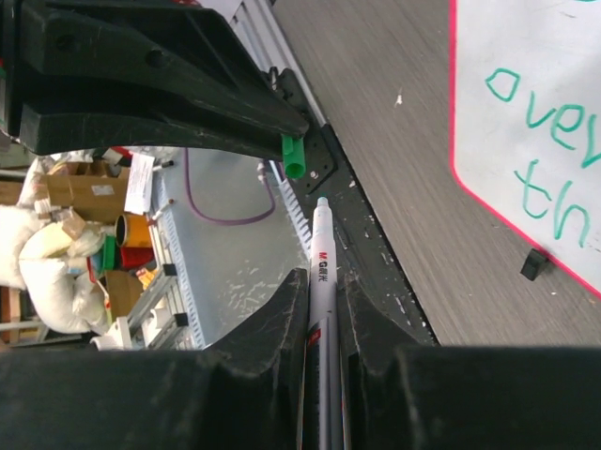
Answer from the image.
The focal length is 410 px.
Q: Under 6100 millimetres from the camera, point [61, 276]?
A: Yes.
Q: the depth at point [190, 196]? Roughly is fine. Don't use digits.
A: Eight hundred sixty-three millimetres.
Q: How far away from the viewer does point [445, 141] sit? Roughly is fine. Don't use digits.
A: Four hundred twenty-four millimetres.
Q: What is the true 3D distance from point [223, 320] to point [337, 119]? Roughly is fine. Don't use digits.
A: Four hundred twenty millimetres.
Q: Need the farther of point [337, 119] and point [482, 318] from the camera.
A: Point [337, 119].
